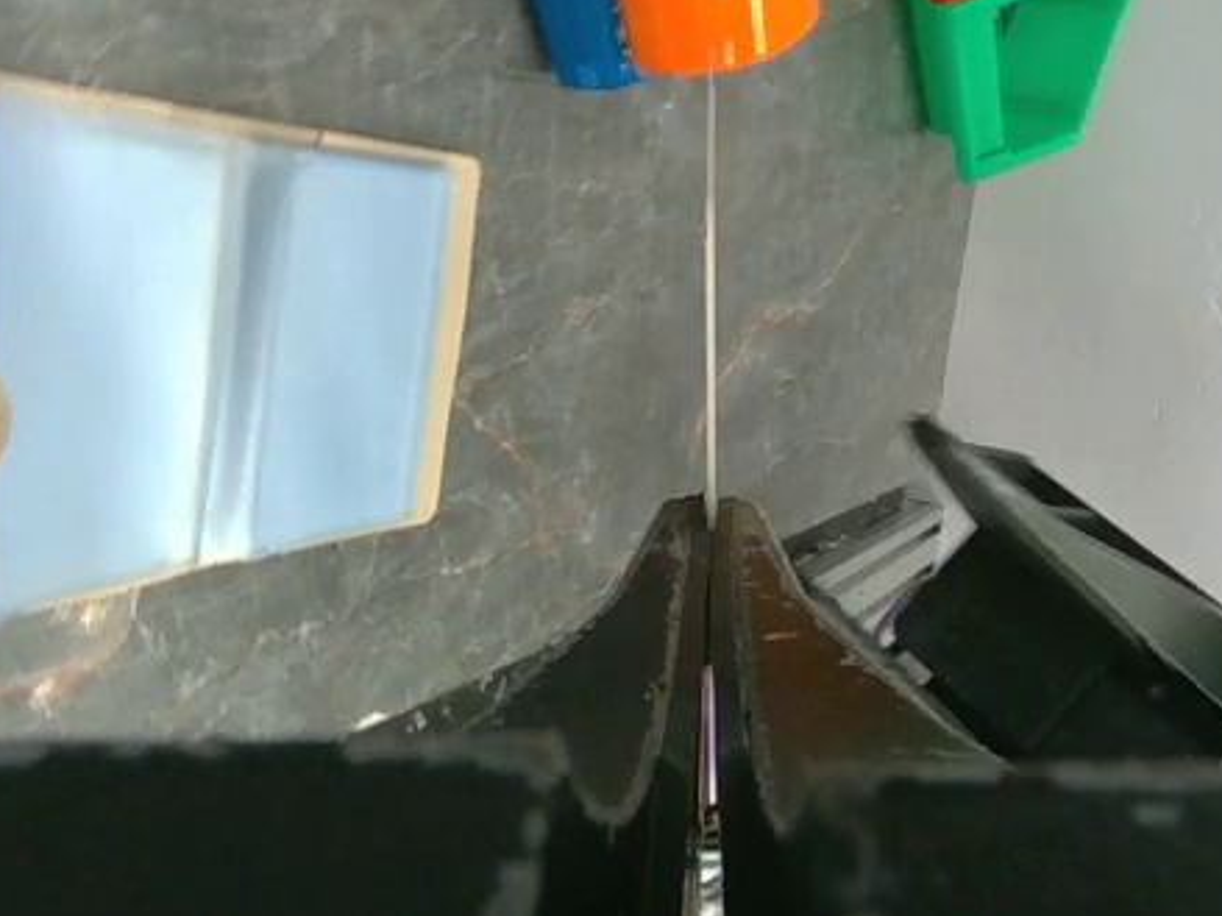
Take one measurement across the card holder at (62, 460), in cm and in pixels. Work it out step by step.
Real size ≈ 10.1 cm
Opposite edges: (64, 600), (153, 102)
Size in pixels = sqrt((153 - 64)^2 + (600 - 102)^2) = 506 px
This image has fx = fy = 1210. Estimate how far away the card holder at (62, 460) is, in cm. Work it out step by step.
Depth = focal length * real size / size in pixels = 1210 * 10.1 / 506 = 24.2 cm
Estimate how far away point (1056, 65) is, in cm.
67.6
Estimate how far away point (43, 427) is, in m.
0.224
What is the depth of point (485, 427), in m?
0.370
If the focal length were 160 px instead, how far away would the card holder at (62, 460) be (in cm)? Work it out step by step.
Depth = focal length * real size / size in pixels = 160 * 10.1 / 506 = 3.2 cm
